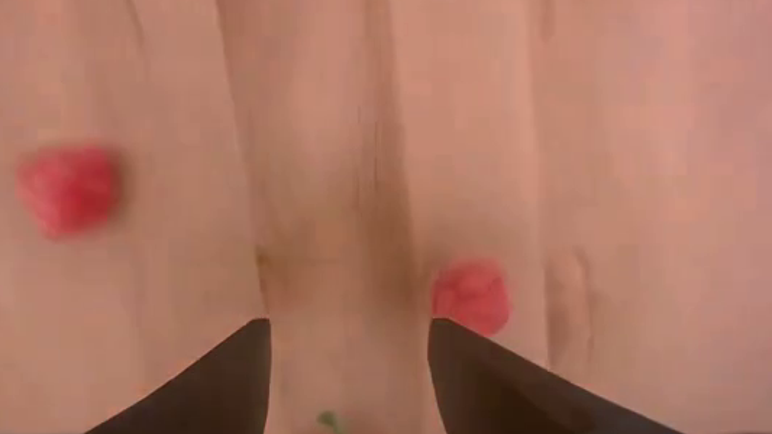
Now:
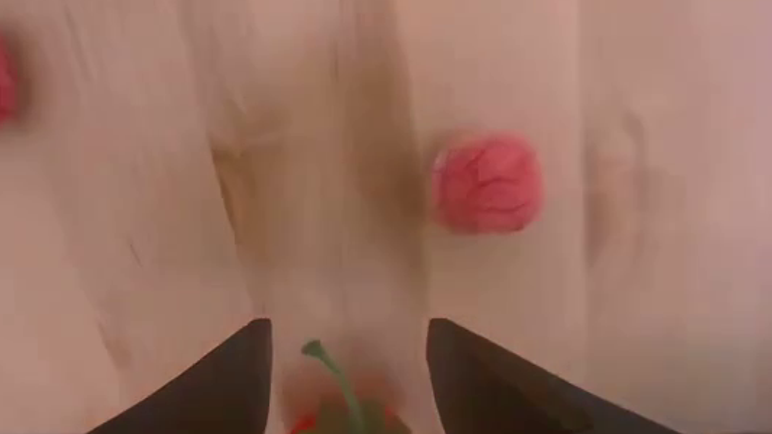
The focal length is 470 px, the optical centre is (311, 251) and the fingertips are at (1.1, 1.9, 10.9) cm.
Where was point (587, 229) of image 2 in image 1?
[550, 336]
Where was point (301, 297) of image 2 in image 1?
[319, 373]
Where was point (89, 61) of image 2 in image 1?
[173, 182]
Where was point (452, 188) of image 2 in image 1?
[444, 298]
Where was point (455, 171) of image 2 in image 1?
[446, 286]
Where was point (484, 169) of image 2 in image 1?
[469, 287]
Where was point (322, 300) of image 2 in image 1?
[335, 377]
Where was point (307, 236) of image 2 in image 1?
[327, 325]
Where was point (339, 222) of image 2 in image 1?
[353, 316]
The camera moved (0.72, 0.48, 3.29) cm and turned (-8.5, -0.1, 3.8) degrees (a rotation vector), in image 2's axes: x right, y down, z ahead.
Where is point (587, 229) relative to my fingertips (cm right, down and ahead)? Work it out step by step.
In image 1: (550, 336)
Lens distortion: small
Without the rotation = (550, 336) rotated by (8.5, 0.1, -3.8) degrees = (551, 250)
Parallax in x = 551 − 587 = -36 px
Pixels from centre = 551 − 311 = 240 px
Depth = (focal length × move right − pixels from centre × move ahead) ÷ parallax = (470 × 0.72 − 240 × 3.29) ÷ (-36) = (338.4 − 789.6) ÷ (-36) = -451.2 ÷ (-36) = 12.5 cm
Right of the camera = (x − centre x) × depth ÷ focal length = (587 − 311) × 12.5 ÷ 470 = 7.3 cm
Down from the camera = (y − centre y) × depth ÷ focal length = (229 − 251) × 12.5 ÷ 470 = -0.6 cm
From the fingertips = (right, down, depth) − fingertips = (7.3, -0.6, 12.5) − (1.1, 1.9, 10.9) = (6.2, -2.5, 1.6) cm
Between the fingers? no
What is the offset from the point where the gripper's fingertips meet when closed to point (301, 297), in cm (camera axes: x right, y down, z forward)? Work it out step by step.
In image 1: (319, 373)
Lens distortion: small
Without the rotation = (319, 373) rotated by (8.5, 0.1, -3.8) degrees = (325, 300)
Parallax in x = 325 − 301 = 24 px
Pixels from centre = 325 − 311 = 14 px
Depth = (focal length × move right − pixels from centre × move ahead) ÷ parallax = (470 × 0.72 − 14 × 3.29) ÷ 24 = (338.4 − 46.06) ÷ 24 = 292.34 ÷ 24 = 12.2 cm
Right of the camera = (x − centre x) × depth ÷ focal length = (301 − 311) × 12.2 ÷ 470 = -0.3 cm
Down from the camera = (y − centre y) × depth ÷ focal length = (297 − 251) × 12.2 ÷ 470 = 1.2 cm
From the fingertips = (right, down, depth) − fingertips = (-0.3, 1.2, 12.2) − (1.1, 1.9, 10.9) = (-1.4, -0.7, 1.3) cm
Between the fingers? maybe
